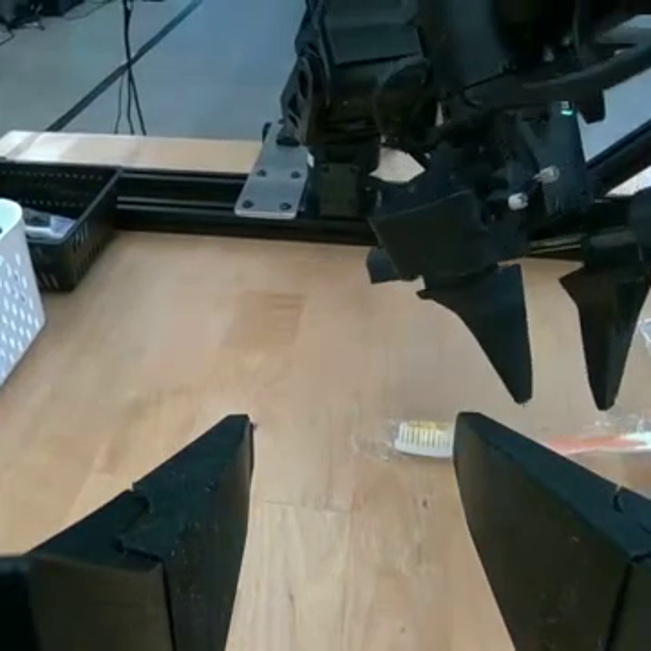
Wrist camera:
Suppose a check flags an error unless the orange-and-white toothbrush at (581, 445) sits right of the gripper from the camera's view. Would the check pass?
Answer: Yes.
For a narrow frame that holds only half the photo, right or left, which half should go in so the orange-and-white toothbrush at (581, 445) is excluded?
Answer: Left.
